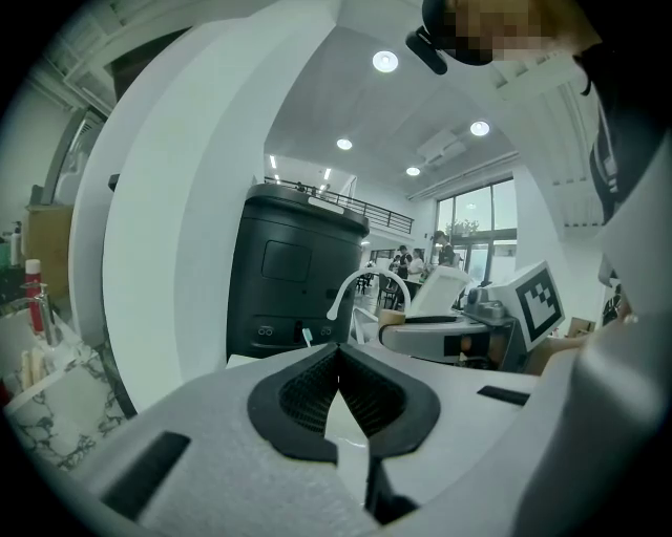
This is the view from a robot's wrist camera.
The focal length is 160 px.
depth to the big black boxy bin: 0.54 meters
